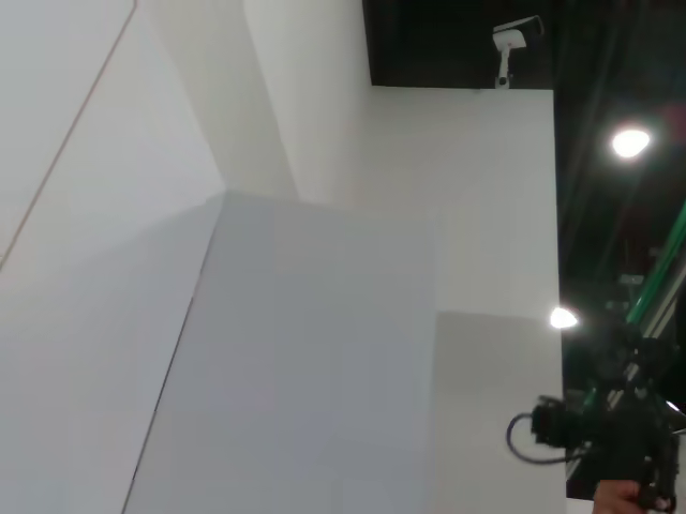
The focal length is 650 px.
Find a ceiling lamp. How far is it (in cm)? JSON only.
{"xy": [631, 140], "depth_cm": 360.7}
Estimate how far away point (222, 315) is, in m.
1.020
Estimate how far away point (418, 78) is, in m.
2.815
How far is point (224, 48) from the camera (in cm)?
119.0
